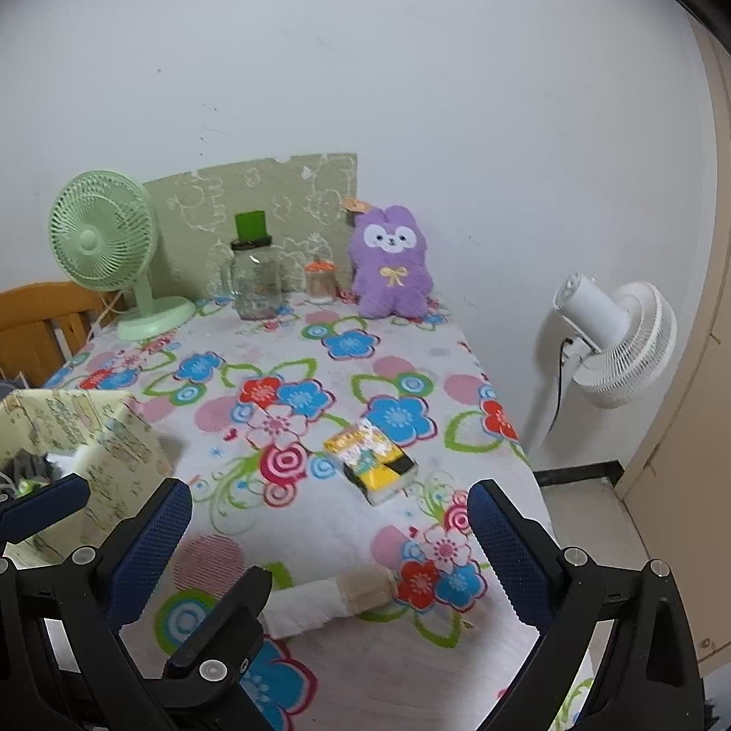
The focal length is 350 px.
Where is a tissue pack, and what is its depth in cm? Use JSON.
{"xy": [370, 457], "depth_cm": 28.3}
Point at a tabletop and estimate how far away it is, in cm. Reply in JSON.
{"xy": [275, 347], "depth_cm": 50.5}
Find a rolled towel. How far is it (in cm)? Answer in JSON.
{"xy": [331, 601], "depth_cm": 19.4}
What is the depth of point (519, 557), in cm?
7.2
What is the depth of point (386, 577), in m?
0.210
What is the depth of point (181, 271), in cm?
68.8
